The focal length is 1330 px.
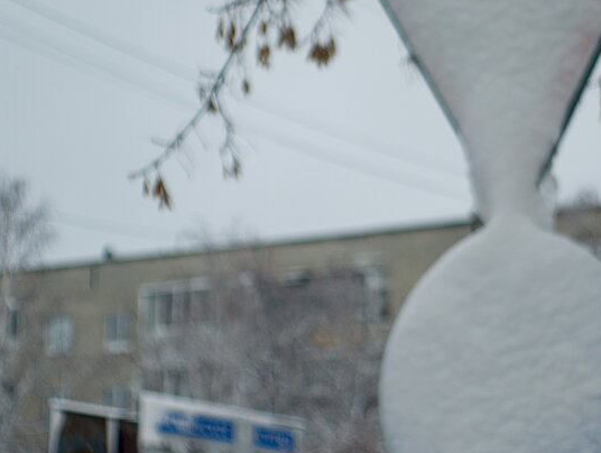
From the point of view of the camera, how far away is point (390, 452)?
6.26ft

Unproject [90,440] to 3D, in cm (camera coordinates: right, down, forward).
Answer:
(-276, 280, 1763)

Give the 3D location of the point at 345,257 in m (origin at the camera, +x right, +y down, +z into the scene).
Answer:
(1.59, 1.07, 46.39)

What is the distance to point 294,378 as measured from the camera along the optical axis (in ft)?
117

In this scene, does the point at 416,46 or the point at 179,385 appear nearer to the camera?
the point at 416,46

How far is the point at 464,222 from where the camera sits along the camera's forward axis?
4602 cm

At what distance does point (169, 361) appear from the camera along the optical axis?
134 ft

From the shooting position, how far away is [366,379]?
33.8m

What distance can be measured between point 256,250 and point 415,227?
682 cm

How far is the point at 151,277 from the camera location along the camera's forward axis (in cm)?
5023

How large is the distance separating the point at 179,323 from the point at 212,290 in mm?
2689

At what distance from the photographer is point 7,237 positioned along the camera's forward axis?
35967 millimetres

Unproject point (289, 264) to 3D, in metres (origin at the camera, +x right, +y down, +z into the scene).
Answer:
(-0.39, 1.36, 48.55)

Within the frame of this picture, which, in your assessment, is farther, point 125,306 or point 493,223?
point 125,306

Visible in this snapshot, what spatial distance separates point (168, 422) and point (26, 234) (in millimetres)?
20819

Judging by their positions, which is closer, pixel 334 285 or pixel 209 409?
pixel 209 409

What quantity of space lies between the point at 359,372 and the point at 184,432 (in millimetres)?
18507

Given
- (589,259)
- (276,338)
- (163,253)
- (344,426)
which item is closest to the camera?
(589,259)

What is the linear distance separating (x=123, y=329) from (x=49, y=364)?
724 centimetres

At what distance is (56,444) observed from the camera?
17389 millimetres

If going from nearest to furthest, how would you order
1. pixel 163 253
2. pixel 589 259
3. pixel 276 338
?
pixel 589 259 < pixel 276 338 < pixel 163 253

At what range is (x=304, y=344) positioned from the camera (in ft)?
120

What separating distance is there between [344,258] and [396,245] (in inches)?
75.3
